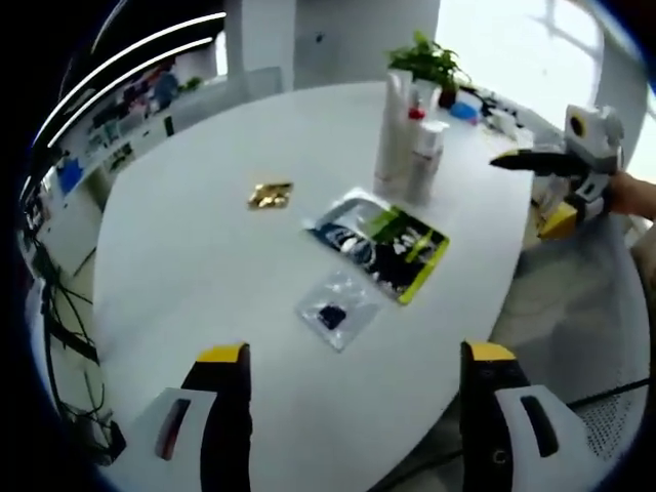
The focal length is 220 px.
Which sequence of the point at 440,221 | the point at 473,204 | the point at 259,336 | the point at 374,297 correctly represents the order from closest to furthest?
the point at 259,336 → the point at 374,297 → the point at 440,221 → the point at 473,204

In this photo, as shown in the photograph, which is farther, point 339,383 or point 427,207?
point 427,207

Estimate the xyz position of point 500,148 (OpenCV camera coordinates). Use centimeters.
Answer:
(53.1, -36.7, 56.4)

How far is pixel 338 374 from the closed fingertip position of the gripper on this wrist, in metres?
0.073

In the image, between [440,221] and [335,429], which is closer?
[335,429]

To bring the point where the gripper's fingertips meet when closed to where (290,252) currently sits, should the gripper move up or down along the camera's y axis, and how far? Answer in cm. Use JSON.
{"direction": "up", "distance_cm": 5.0}

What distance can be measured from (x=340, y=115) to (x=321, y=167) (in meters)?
0.348

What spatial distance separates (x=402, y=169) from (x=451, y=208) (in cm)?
10.1

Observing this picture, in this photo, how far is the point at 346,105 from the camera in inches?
26.61

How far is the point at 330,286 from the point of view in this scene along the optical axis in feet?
0.737

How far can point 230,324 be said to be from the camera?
0.624 ft

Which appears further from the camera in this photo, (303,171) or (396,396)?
(303,171)

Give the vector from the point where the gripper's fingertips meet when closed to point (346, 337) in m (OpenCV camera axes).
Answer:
(0.000, 0.029, 0.067)

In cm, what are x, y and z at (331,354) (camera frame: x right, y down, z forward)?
(-1.6, 9.2, 18.1)

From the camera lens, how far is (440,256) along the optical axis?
25.2 centimetres

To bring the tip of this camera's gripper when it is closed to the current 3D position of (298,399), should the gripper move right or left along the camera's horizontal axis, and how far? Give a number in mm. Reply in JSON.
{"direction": "left", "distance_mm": 41}

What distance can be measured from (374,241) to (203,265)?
0.717ft

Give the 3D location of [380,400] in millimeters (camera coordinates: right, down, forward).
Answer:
(27, 128, 156)

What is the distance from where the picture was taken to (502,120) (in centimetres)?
73.3

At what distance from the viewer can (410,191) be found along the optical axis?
300 millimetres

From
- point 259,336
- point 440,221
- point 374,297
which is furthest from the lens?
point 440,221

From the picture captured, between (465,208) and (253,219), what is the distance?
0.329m

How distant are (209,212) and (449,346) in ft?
1.224

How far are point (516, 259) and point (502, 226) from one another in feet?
0.232

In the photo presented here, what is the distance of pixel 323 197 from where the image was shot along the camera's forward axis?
0.315m

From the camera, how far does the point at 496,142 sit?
0.596 metres

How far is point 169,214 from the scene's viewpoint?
0.288m
